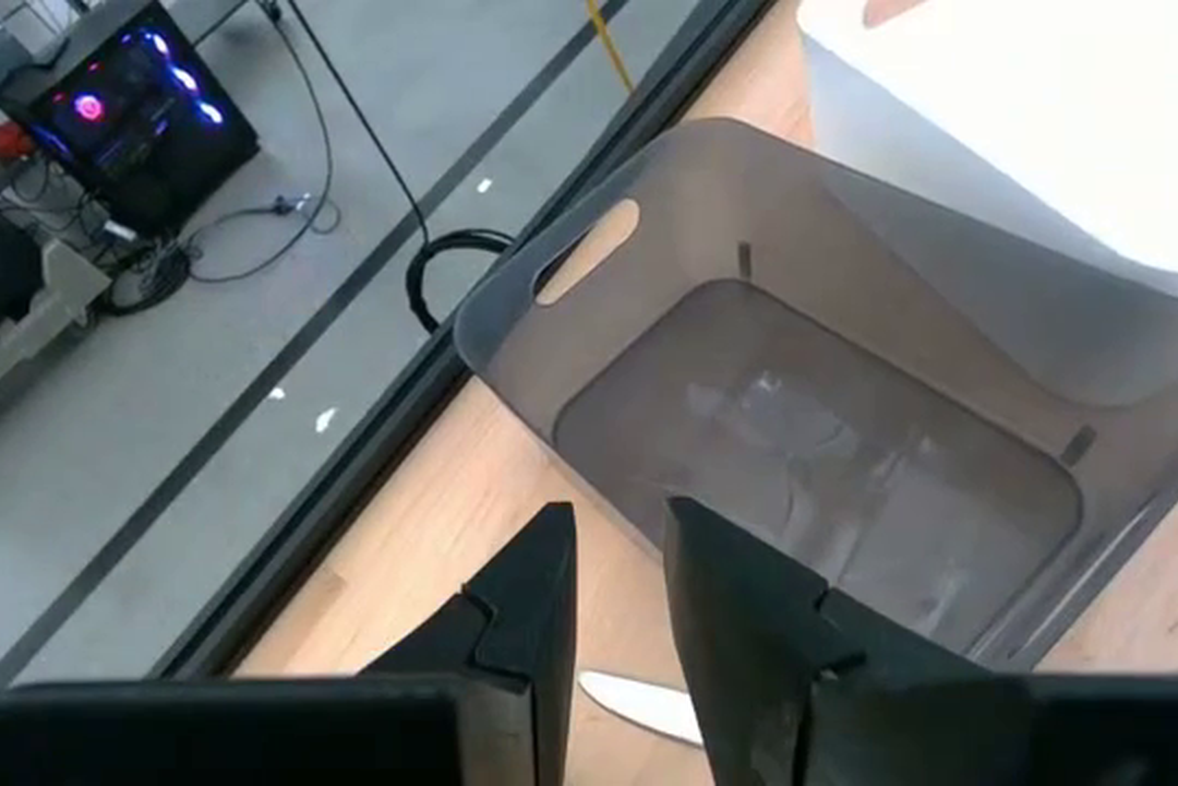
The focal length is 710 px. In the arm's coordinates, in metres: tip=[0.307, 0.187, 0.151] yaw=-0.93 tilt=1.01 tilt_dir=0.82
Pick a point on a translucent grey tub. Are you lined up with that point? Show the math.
Translucent grey tub: at (827, 437)
Where the gripper would land if lowered vertically: (705, 731)
Error right in the image ≈ 0.059 m
Error up in the image ≈ 0.099 m
Image right, in the arm's axes = (cos(yaw), sin(yaw)) = (cos(-0.93), sin(-0.93)) = (0.598, -0.802)
Image up, in the arm's axes = (-sin(yaw), cos(yaw)) = (0.802, 0.598)
Move = error right × image right + error up × image up = 0.059 × (0.598, -0.802) + 0.099 × (0.802, 0.598) = (0.115, 0.012) m
Goal = tip + move = (0.307, 0.187) + (0.115, 0.012) = (0.422, 0.199) m
Distance to move = √(0.115² + 0.012²) = 0.116 m
Lined up (within 0.02 m)? 0.116 ≥ 0.02, so no
